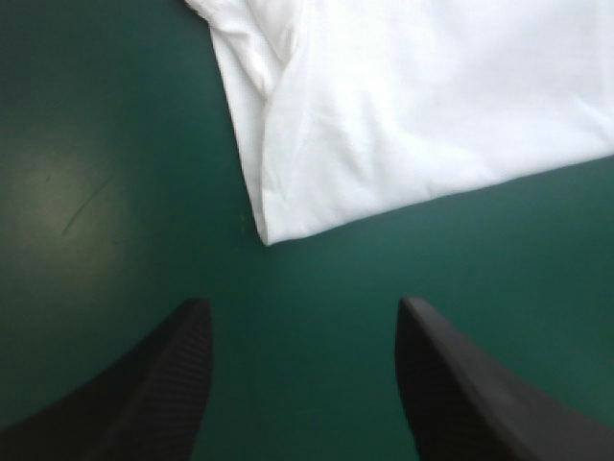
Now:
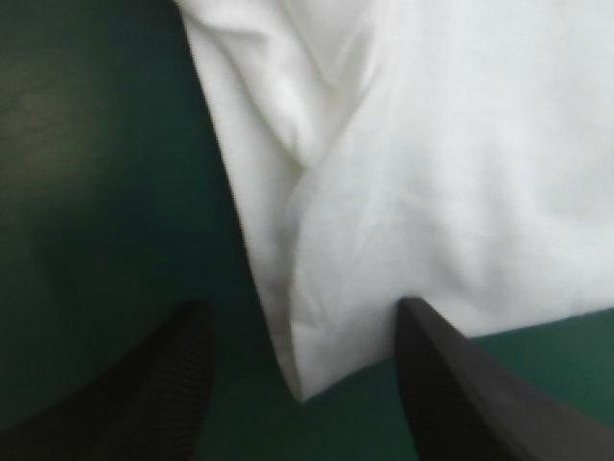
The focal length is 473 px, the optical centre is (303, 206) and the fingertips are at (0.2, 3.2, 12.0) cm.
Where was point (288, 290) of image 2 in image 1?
[260, 169]
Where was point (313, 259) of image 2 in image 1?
[271, 146]
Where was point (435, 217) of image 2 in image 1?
[339, 128]
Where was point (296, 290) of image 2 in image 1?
[264, 167]
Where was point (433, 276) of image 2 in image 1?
[343, 166]
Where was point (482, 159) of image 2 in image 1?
[361, 97]
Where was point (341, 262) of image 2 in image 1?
[288, 150]
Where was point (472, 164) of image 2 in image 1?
[356, 99]
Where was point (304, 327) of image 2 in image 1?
[269, 191]
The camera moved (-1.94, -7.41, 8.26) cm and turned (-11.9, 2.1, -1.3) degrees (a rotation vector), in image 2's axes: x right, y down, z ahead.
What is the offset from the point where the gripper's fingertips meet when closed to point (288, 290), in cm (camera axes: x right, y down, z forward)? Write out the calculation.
Match in image 1: (260, 169)
Lens distortion: small
With the camera's turn undone = (260, 169) rotated by (11.9, -2.1, 1.3) degrees = (242, 65)
Parallax in y = 65 − 290 = -225 px
Pixels from centre = 65 − 206 = -141 px
Depth = (focal length × move down − pixels from centre × move ahead) ÷ parallax = (473 × (-7.41) − (-141) × 8.26) ÷ (-225) = (-3504.93 − (-1164.66)) ÷ (-225) = -2340.27 ÷ (-225) = 10.4 cm
Right of the camera = (x − centre x) × depth ÷ focal length = (288 − 303) × 10.4 ÷ 473 = -0.3 cm
Down from the camera = (y − centre y) × depth ÷ focal length = (290 − 206) × 10.4 ÷ 473 = 1.8 cm
From the fingertips = (right, down, depth) − fingertips = (-0.3, 1.8, 10.4) − (0.2, 3.2, 12.0) = (-0.5, -1.4, -1.6) cm
Between the fingers? no
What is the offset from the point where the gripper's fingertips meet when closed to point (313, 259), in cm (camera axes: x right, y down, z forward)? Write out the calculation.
Match in image 1: (271, 146)
Lens distortion: small
With the camera's turn undone = (271, 146) rotated by (11.9, -2.1, 1.3) degrees = (254, 41)
Parallax in y = 41 − 259 = -218 px
Pixels from centre = 41 − 206 = -165 px
Depth = (focal length × move down − pixels from centre × move ahead) ÷ parallax = (473 × (-7.41) − (-165) × 8.26) ÷ (-218) = (-3504.93 − (-1362.9)) ÷ (-218) = -2142.03 ÷ (-218) = 9.8 cm
Right of the camera = (x − centre x) × depth ÷ focal length = (313 − 303) × 9.8 ÷ 473 = 0.2 cm
Down from the camera = (y − centre y) × depth ÷ focal length = (259 − 206) × 9.8 ÷ 473 = 1.1 cm
From the fingertips = (right, down, depth) − fingertips = (0.2, 1.1, 9.8) − (0.2, 3.2, 12.0) = (0.0, -2.1, -2.2) cm
Between the fingers? no
